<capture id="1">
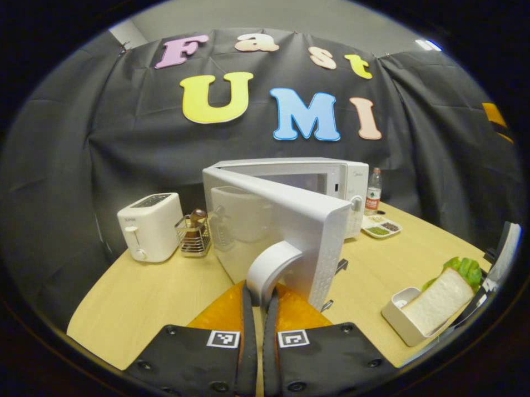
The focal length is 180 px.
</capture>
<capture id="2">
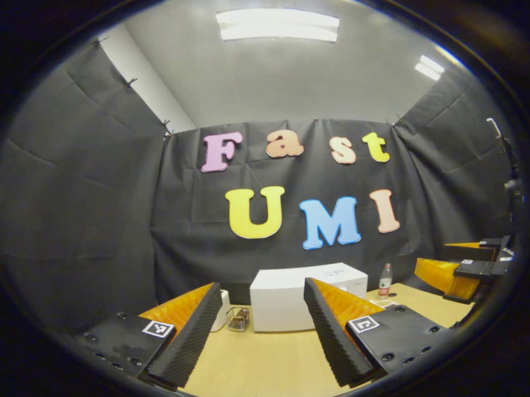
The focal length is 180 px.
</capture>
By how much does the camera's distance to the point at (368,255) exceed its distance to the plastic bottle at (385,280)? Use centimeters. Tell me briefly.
The gap is 24.7 cm.
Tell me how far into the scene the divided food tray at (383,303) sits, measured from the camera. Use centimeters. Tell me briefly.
Estimated at 56.4 cm.
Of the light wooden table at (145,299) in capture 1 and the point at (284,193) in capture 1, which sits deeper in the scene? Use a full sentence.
The light wooden table at (145,299) in capture 1 is further away.
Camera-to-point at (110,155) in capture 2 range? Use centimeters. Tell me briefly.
It's roughly 64.6 cm from the lens.
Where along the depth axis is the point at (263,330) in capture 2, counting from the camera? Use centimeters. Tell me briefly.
It's 50.0 cm away.
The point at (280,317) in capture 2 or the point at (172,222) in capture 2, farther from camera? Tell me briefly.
Farther: the point at (172,222) in capture 2
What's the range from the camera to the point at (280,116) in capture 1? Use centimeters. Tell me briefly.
It's 73.8 cm away.
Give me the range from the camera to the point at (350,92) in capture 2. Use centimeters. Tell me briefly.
194.1 cm from the camera.
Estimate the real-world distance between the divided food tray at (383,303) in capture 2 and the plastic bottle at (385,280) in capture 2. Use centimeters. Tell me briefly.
Looks like 13.9 cm.
